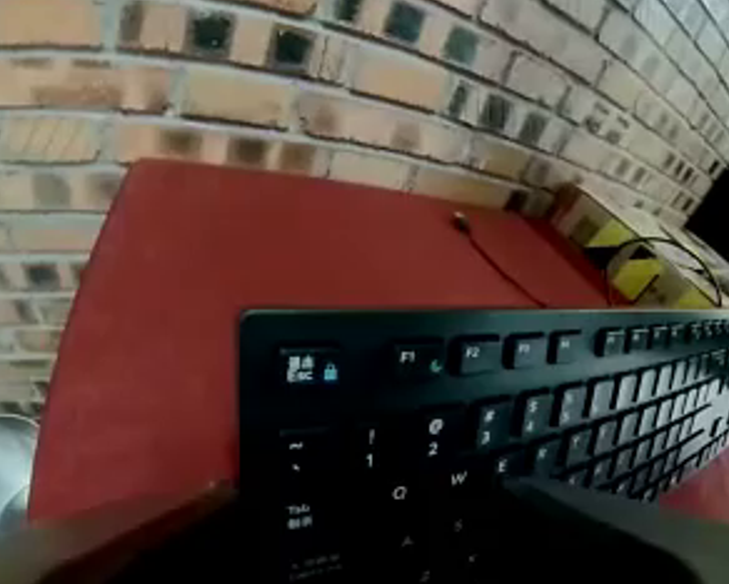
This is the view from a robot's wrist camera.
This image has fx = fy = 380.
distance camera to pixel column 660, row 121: 56.7 cm
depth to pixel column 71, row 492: 12.7 cm
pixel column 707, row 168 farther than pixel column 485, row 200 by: 16.1 cm
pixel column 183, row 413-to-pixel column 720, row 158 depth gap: 54.3 cm
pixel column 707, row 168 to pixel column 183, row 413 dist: 116.6 cm
